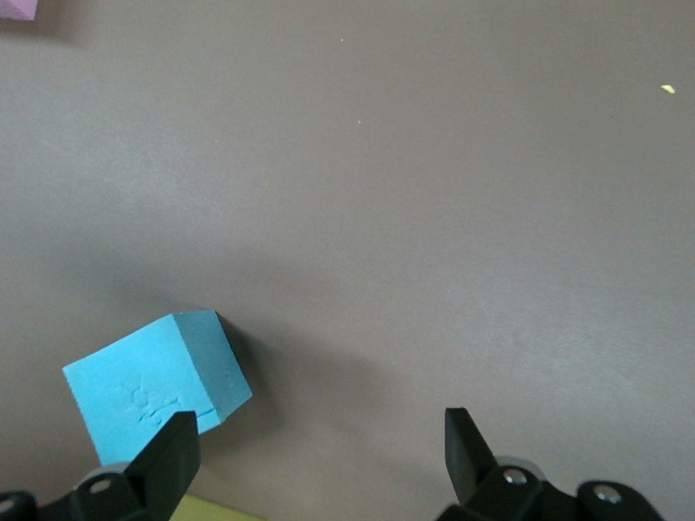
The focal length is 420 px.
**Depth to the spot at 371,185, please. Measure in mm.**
around 268 millimetres

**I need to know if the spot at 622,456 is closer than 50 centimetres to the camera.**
yes

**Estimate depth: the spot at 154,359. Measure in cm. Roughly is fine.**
around 21 centimetres

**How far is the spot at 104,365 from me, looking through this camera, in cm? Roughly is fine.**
around 21 centimetres

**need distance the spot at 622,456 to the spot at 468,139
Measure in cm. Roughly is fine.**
around 21 centimetres

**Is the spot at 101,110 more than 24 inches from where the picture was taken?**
no

